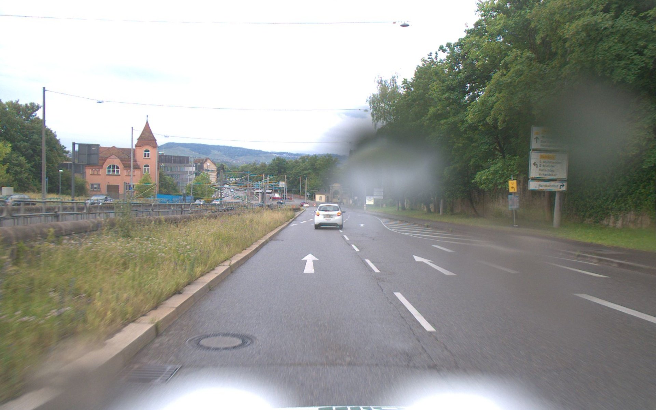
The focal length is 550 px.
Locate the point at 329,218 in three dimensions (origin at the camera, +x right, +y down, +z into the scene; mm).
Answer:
(-242, 918, 31941)

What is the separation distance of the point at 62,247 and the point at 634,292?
9.94m

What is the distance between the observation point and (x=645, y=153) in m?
22.6

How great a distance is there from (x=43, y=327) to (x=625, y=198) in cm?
2826

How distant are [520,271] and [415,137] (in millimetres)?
56655

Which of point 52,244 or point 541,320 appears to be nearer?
point 541,320

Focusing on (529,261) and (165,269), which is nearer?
(165,269)

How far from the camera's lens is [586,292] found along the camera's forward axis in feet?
31.8

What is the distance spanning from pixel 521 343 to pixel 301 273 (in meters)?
6.41

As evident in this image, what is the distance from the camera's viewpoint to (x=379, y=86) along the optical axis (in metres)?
70.3

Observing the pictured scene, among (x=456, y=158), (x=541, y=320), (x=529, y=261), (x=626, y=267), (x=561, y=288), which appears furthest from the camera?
(x=456, y=158)

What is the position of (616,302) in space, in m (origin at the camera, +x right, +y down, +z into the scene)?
(4.46, 1.52, 8.69)

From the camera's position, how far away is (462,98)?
4213 cm

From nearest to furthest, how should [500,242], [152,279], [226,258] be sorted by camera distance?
[152,279], [226,258], [500,242]

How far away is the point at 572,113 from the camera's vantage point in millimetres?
25628

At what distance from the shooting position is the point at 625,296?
929 cm

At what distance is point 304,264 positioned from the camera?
13434 millimetres

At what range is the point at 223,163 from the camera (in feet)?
237

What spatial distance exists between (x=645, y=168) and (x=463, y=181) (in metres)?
23.1

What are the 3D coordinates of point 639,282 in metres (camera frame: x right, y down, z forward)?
(6.16, 1.55, 11.11)

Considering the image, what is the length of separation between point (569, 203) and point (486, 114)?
7154 mm

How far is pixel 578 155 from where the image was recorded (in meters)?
32.3

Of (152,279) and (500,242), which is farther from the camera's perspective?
(500,242)
